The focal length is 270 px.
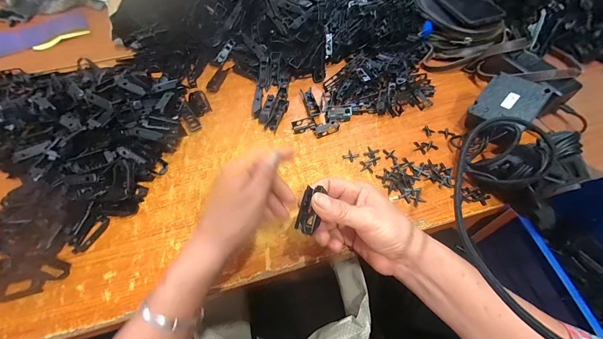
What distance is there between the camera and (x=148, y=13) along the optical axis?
545 mm

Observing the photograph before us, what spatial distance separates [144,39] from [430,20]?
0.56 meters

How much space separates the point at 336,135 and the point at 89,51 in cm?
55.4

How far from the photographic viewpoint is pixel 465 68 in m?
0.50

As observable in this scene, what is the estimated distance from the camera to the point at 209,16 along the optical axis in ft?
1.75

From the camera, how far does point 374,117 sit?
450 millimetres

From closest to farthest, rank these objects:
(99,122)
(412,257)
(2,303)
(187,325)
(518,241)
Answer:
1. (187,325)
2. (412,257)
3. (2,303)
4. (99,122)
5. (518,241)

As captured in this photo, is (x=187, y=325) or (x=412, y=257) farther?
(x=412, y=257)

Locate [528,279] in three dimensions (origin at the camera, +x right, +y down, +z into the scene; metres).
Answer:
(0.524, 0.254, 0.633)

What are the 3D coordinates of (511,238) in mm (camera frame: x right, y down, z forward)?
(487, 160, 637)

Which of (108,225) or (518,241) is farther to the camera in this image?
(518,241)

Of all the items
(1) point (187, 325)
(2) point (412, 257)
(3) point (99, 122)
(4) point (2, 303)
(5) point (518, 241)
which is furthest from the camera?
(5) point (518, 241)

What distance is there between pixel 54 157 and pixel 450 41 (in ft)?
2.14

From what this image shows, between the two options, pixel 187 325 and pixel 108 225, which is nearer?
pixel 187 325

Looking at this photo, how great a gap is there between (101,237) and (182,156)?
0.15 m

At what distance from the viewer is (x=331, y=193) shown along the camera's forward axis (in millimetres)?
301

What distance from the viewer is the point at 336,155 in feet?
1.35

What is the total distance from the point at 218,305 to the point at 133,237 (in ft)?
0.65

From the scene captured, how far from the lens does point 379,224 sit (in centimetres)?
26.1

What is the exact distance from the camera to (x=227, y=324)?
0.47 metres

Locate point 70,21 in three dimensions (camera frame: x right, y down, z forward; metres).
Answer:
(-0.551, -0.353, 0.655)

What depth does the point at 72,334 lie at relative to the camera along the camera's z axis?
0.954ft

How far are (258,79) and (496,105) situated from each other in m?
0.38
